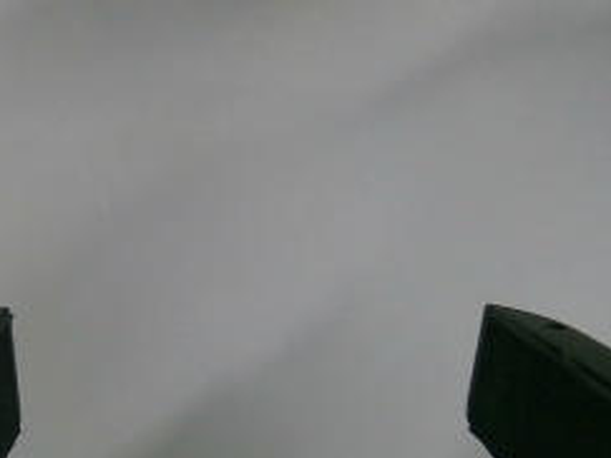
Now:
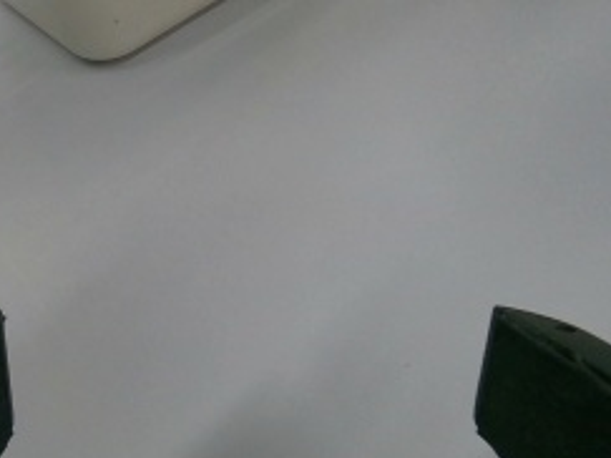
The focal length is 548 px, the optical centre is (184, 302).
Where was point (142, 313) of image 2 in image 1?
[207, 185]
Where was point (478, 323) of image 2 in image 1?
[518, 220]
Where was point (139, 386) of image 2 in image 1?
[204, 246]
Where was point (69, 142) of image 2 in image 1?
[133, 28]
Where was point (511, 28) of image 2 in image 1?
out of view
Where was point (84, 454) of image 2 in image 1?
[151, 299]
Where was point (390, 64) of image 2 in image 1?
out of view
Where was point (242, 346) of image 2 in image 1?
[302, 220]
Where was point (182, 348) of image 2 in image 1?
[245, 218]
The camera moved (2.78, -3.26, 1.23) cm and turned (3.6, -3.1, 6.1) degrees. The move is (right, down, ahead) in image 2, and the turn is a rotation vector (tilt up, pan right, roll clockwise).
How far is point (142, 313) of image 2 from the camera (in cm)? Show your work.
Match in image 1: (207, 185)
Lens distortion: small
Without the rotation = (207, 185) rotated by (-3.6, 3.1, -6.1) degrees = (226, 217)
Parallax in y = 217 − 313 = -96 px
Pixels from centre = 217 − 302 = -85 px
Depth = (focal length × move down − pixels from centre × move ahead) ÷ parallax = (548 × (-3.26) − (-85) × 1.23) ÷ (-96) = (-1786.48 − (-104.55)) ÷ (-96) = -1681.93 ÷ (-96) = 17.5 cm
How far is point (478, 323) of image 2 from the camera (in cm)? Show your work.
Match in image 1: (518, 220)
Lens distortion: small
Without the rotation = (518, 220) rotated by (-3.6, 3.1, -6.1) degrees = (547, 215)
Parallax in y = 215 − 323 = -108 px
Pixels from centre = 215 − 302 = -87 px
Depth = (focal length × move down − pixels from centre × move ahead) ÷ parallax = (548 × (-3.26) − (-87) × 1.23) ÷ (-108) = (-1786.48 − (-107.01)) ÷ (-108) = -1679.47 ÷ (-108) = 15.6 cm
